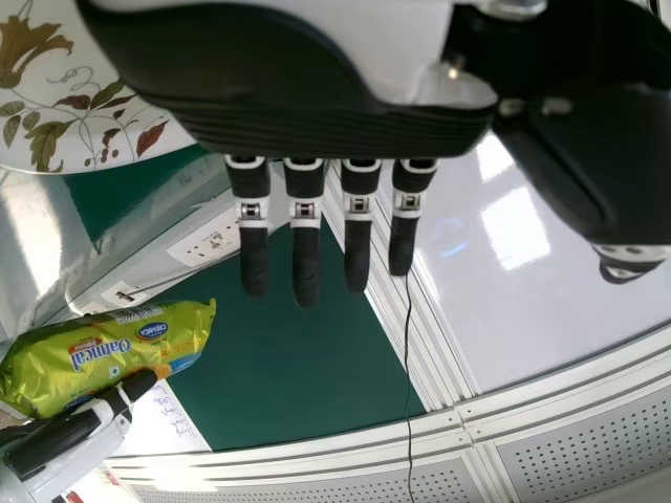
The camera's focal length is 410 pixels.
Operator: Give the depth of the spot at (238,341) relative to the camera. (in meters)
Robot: approximately 0.775 m
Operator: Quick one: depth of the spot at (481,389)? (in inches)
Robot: approximately 26.6 in
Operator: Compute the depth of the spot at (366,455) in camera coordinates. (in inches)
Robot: approximately 30.0 in
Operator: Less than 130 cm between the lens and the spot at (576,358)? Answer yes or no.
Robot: yes
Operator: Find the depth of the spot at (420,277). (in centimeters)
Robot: approximately 66.0 cm
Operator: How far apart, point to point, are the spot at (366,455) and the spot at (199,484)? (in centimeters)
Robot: approximately 54.7 cm
